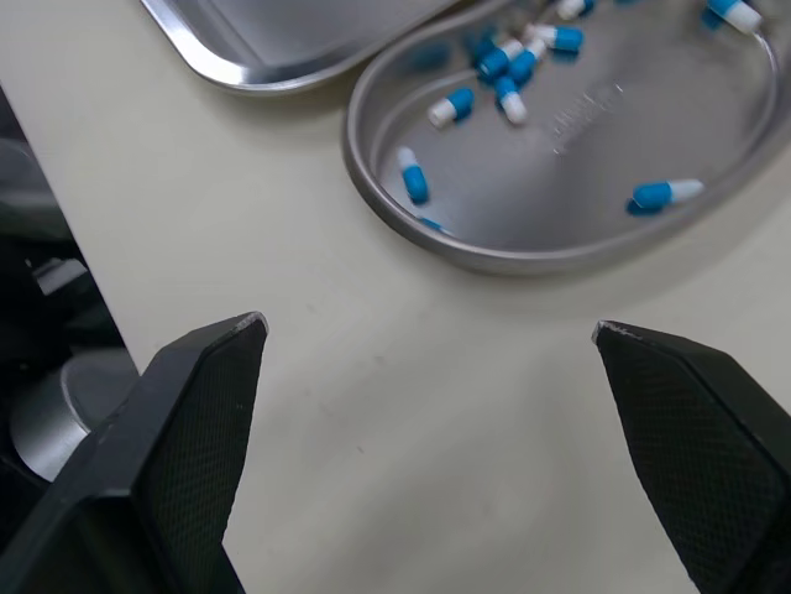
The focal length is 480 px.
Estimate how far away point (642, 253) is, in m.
0.160
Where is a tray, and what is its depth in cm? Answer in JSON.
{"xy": [669, 95], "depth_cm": 18.3}
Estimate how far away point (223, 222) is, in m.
0.188
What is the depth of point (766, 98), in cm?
17.6
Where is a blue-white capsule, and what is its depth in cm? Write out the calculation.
Position in the image: (454, 108)
Opposite edges: (431, 122), (474, 95)
Apparent size = sqrt((474 - 431)^2 + (122 - 95)^2) = 51 px
True size ≈ 2.0 cm
Depth = focal length * true size / apparent size = 480 * 2.0 / 51 = 18.8 cm
